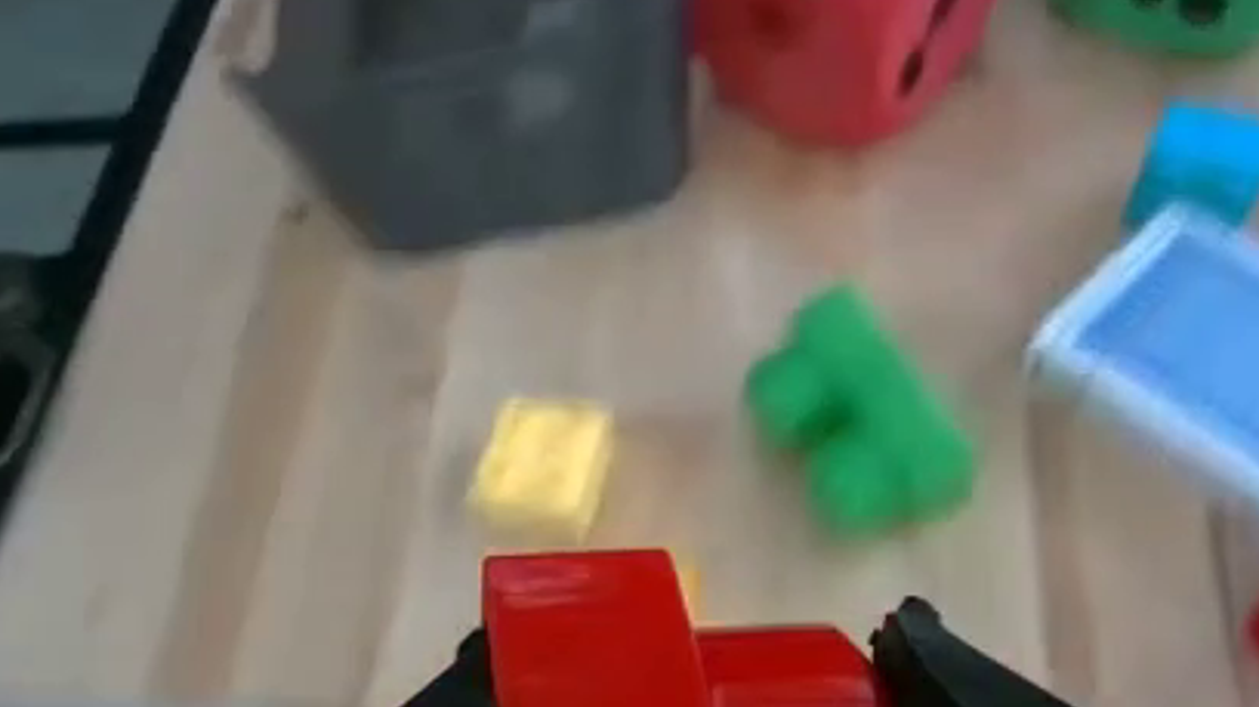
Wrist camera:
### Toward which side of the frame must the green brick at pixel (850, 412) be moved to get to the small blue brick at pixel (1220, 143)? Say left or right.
right

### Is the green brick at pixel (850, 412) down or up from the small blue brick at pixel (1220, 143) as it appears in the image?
down

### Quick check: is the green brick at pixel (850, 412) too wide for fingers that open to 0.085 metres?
no

